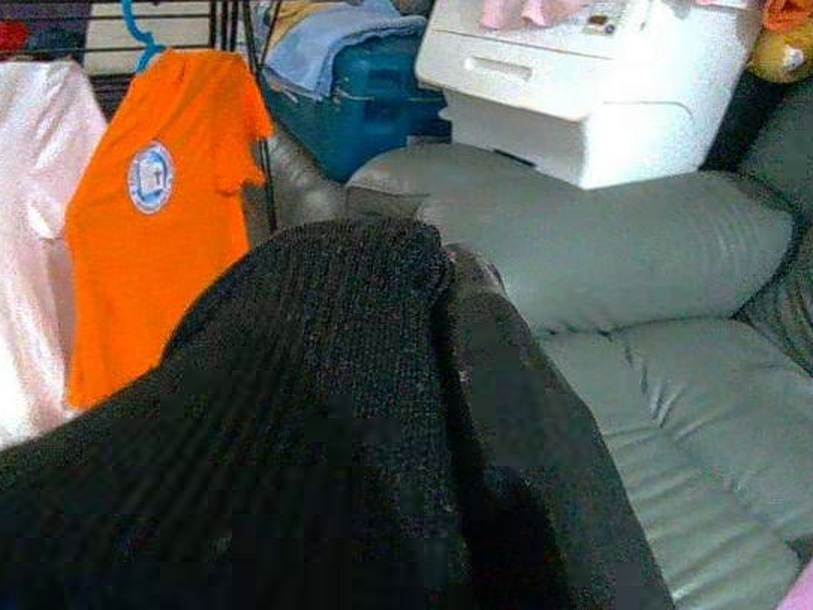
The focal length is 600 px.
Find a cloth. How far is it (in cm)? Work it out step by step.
Location: (157, 221)
Edge pixels: (71, 400), (242, 58)
Apparent size = sqrt((242 - 71)**2 + (400 - 58)**2) = 382 px
Real size ~ 45.3 cm
Depth = focal length * real size / apparent size = 600 * 45.3 / 382 = 71.2 cm
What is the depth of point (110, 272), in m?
0.597
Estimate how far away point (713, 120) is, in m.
0.939
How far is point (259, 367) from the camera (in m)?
0.061
